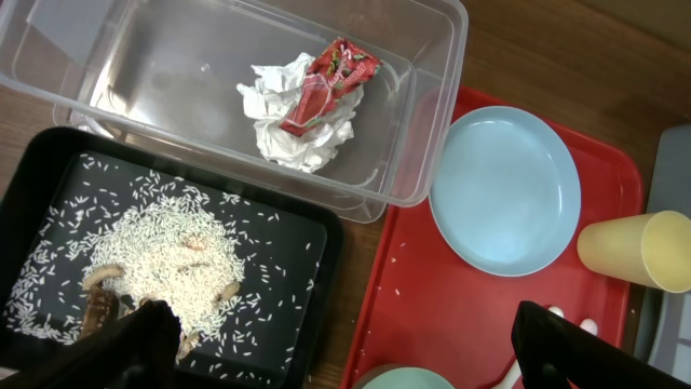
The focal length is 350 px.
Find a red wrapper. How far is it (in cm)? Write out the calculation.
Position in the image: (343, 68)
Edge pixels: (308, 71), (337, 101)
Apparent size = √((337 - 308)² + (101 - 71)²) = 42 px
Real size ≈ 3.9 cm
Distance = focal length × real size / apparent size = 350 × 3.9 / 42 = 32.5 cm
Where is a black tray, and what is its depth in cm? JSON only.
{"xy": [68, 156], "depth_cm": 31.0}
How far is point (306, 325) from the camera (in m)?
0.328
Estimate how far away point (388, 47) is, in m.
0.374
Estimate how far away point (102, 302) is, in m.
0.287
